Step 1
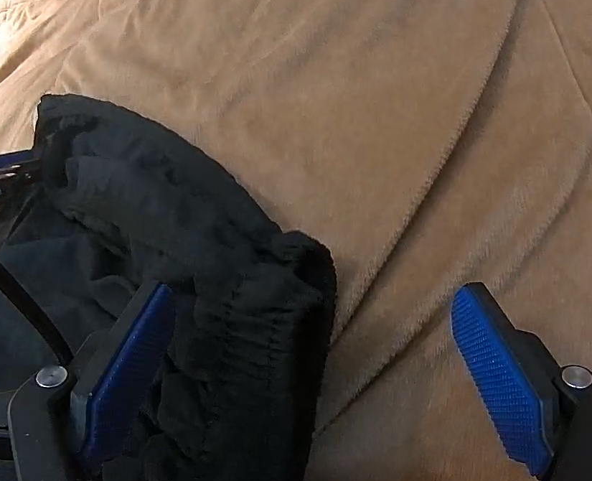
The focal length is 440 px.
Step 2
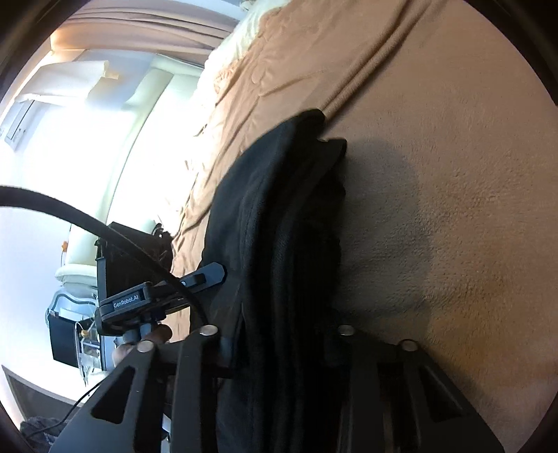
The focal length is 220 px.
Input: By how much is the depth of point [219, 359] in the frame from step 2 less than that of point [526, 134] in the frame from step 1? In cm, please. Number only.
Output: 10.4
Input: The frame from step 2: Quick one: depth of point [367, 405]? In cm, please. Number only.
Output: 4.2
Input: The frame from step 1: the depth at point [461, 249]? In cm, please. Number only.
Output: 16.4
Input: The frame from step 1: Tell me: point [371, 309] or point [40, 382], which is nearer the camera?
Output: point [40, 382]
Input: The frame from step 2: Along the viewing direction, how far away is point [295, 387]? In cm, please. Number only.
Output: 7.2
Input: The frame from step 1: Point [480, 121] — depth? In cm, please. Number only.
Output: 18.2
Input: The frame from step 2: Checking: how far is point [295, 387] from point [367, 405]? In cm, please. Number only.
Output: 3.7
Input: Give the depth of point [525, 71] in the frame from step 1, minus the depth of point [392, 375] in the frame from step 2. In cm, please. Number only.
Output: 12.5
